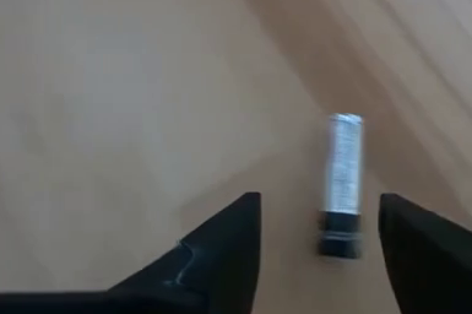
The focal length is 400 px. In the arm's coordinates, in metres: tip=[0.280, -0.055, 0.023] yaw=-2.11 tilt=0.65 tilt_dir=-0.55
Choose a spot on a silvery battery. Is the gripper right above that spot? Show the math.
Silvery battery: pixel (340, 201)
Where the gripper would land: (311, 220)
Offset right in the image ≈ 0.009 m
Offset up in the image ≈ 0.005 m
Image right, in the arm's axes = (cos(yaw), sin(yaw)) = (cos(-2.11), sin(-2.11)) = (-0.513, -0.858)
Image up, in the arm's axes = (-sin(yaw), cos(yaw)) = (0.858, -0.513)
Move = offset right · image right + offset up · image up = 0.009 · (-0.513, -0.858) + 0.005 · (0.858, -0.513) = (0.000, -0.010) m
New position = tip + move = (0.280, -0.055) + (0.000, -0.010) = (0.280, -0.065) m
Length of the move = √(0.000² + (-0.010)²) = 0.010 m
Lined up (within 0.02 m)? 0.010 < 0.02, so yes
